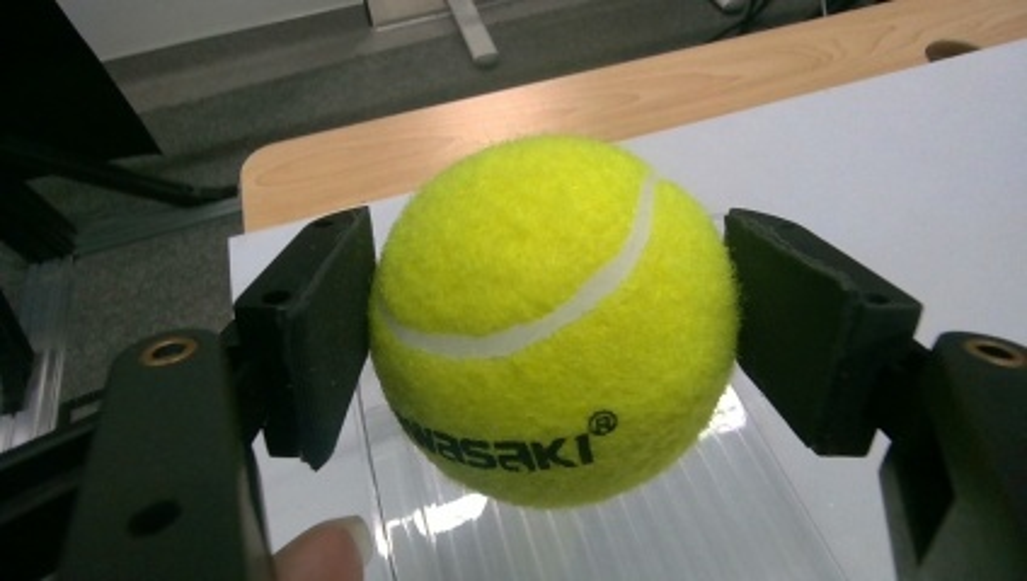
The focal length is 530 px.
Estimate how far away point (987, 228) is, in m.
0.294
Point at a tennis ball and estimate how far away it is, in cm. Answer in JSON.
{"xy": [553, 308], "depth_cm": 6.4}
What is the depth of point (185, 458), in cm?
5.5
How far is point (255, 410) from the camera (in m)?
0.075
